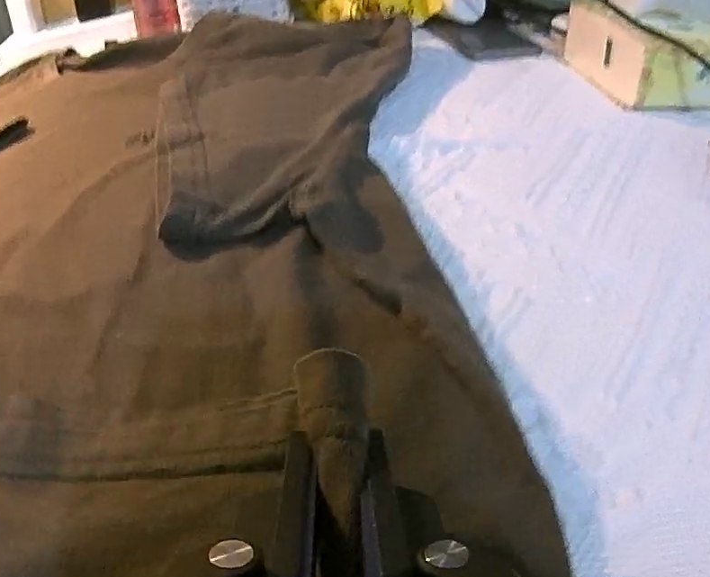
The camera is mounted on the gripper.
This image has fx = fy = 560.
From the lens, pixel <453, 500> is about 5.3 in away.
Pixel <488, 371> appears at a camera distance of 6.5 in.
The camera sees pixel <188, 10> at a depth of 16.5 in.
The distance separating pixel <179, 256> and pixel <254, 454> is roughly 4.1 in.
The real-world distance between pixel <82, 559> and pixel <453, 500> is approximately 4.0 in.
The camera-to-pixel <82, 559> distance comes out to 4.9 in.
